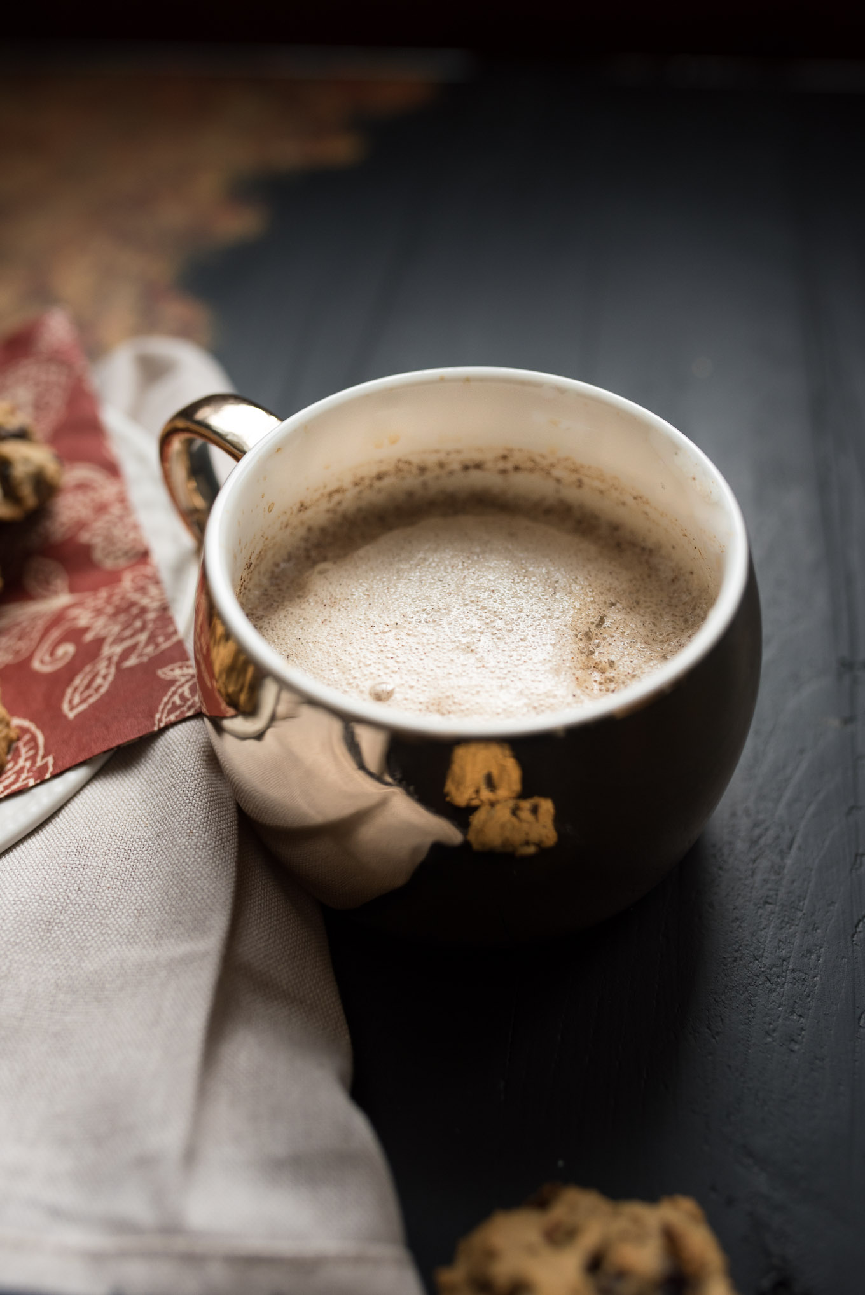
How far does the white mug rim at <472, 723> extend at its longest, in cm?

8.1

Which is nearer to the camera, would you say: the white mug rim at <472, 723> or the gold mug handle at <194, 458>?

white mug rim

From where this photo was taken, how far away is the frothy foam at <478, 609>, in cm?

29.4

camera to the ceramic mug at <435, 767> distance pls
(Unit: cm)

23.9

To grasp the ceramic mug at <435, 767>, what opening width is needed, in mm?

99

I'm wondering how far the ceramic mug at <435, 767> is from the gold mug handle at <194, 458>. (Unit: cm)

9.9

